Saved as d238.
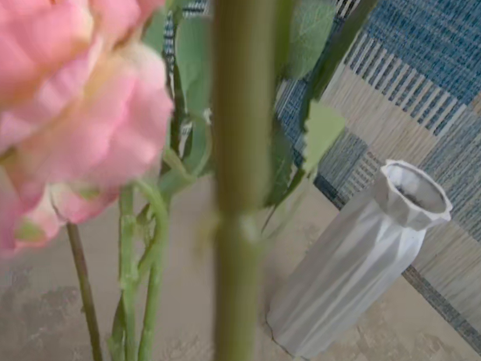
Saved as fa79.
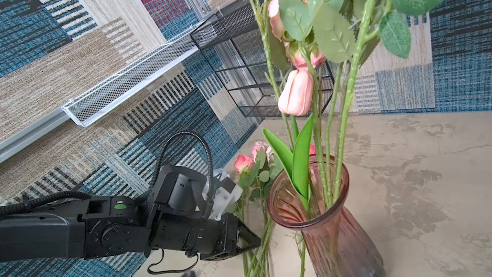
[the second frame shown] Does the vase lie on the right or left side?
right
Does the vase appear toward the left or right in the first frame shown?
right
